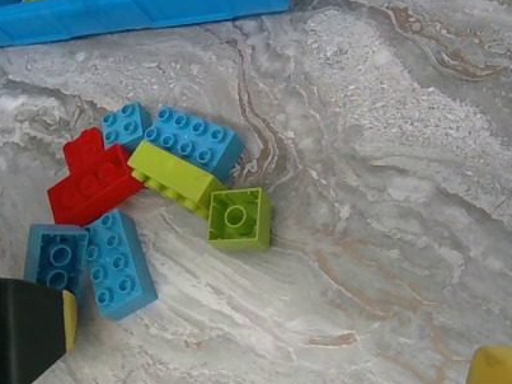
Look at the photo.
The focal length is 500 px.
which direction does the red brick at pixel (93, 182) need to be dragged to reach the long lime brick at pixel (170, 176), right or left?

right

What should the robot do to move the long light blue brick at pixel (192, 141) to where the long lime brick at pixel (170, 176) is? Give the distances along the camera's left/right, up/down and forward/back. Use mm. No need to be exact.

left: 12 mm, down: 23 mm and back: 20 mm

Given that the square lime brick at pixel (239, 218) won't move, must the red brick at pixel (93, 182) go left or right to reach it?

right

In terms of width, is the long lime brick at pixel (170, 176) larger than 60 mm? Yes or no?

no

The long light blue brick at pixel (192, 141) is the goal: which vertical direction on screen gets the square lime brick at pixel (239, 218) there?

up

